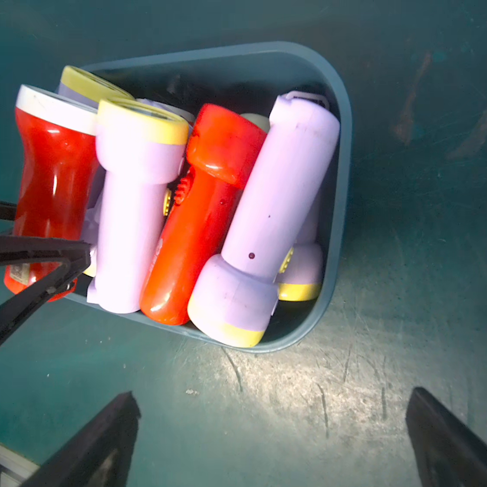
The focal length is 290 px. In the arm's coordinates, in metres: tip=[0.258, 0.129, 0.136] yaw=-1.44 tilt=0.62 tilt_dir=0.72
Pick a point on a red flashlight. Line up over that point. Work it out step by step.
Red flashlight: at (226, 139)
Spot straight below the gripper: (333, 333)
Gap right in the image ≈ -0.050 m
Gap up in the image ≈ 0.113 m
Image right, in the arm's axes = (cos(yaw), sin(yaw)) = (cos(-1.44), sin(-1.44)) = (0.130, -0.991)
Image up, in the arm's axes = (-sin(yaw), cos(yaw)) = (0.991, 0.130)
Move = gap right × image right + gap up × image up = -0.050 × (0.130, -0.991) + 0.113 × (0.991, 0.130) = (0.105, 0.064) m
Goal = tip + move = (0.258, 0.129) + (0.105, 0.064) = (0.363, 0.193) m
Distance to move = √(0.105² + 0.064²) = 0.123 m
Lined up already (within 0.02 m)? 0.123 ≥ 0.02, so no
